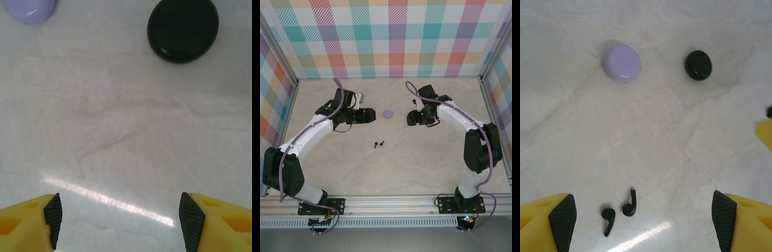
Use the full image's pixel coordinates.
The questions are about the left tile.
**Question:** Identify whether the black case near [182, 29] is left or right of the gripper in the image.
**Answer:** right

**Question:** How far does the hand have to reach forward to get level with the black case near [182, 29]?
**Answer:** about 91 mm

